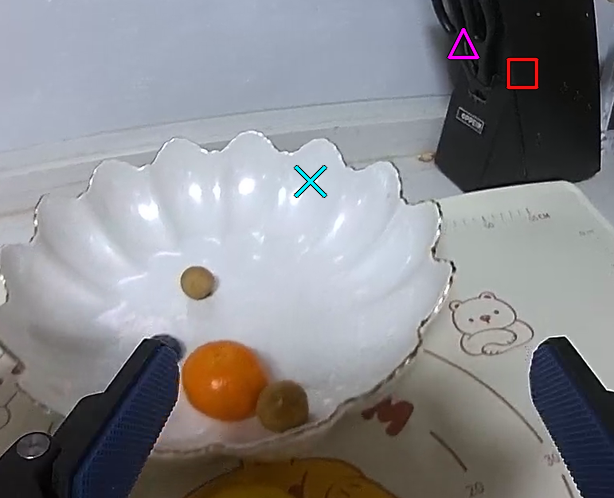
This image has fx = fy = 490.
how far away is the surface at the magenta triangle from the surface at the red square 6.1 centimeters
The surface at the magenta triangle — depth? 39.0 centimeters
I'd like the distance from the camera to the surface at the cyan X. 38.0 centimeters
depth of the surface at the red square 36.5 centimeters
